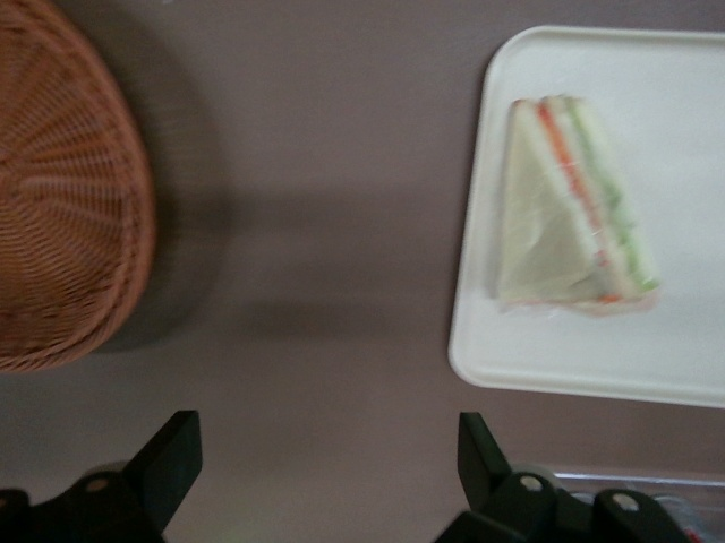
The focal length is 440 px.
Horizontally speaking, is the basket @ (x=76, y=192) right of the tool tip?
no

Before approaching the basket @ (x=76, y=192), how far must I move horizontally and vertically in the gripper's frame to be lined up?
20.5 cm to the left / 8.7 cm up

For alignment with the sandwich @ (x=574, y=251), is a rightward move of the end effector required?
yes

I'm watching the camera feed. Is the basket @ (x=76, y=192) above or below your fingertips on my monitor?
above

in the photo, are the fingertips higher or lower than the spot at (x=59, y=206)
lower

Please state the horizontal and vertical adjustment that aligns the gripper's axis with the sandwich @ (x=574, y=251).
14.8 cm to the right / 4.8 cm up

